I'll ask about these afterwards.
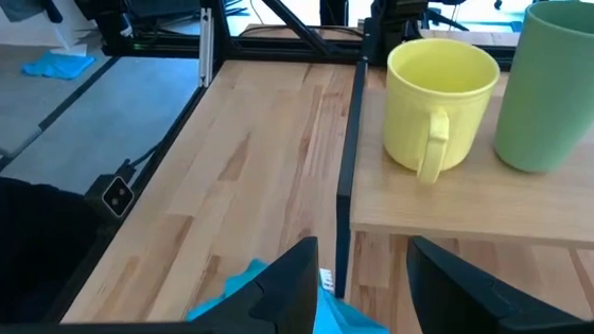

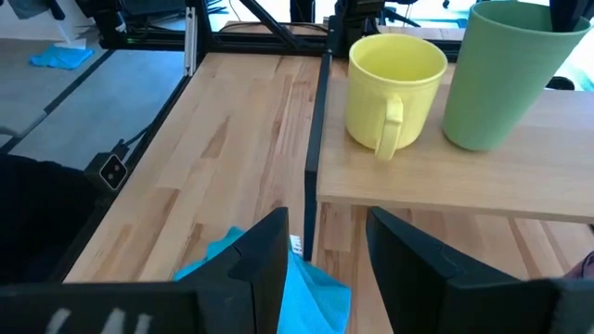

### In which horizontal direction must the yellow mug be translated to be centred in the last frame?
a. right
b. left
b

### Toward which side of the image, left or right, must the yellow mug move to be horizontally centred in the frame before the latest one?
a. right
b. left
b

